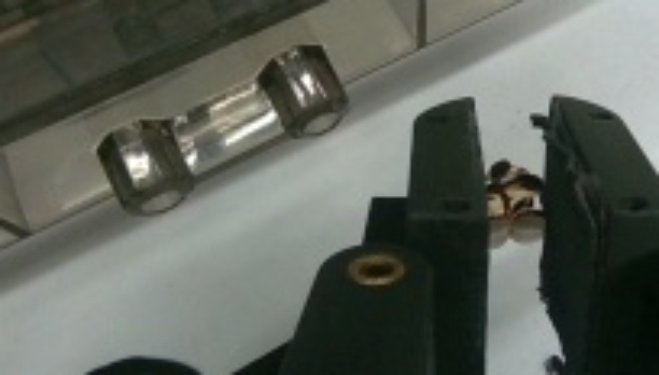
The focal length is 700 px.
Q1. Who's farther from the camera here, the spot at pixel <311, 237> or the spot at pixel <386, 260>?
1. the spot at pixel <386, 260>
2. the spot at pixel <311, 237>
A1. 2.

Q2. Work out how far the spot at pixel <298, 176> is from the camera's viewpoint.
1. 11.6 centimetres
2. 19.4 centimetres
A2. 2.

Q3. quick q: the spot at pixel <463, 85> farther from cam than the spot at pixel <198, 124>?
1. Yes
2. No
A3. 1.

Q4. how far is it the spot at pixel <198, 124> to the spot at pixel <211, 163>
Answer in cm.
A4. 0.6 centimetres.

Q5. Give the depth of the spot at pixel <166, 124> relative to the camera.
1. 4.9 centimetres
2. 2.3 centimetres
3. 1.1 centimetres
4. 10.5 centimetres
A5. 4.

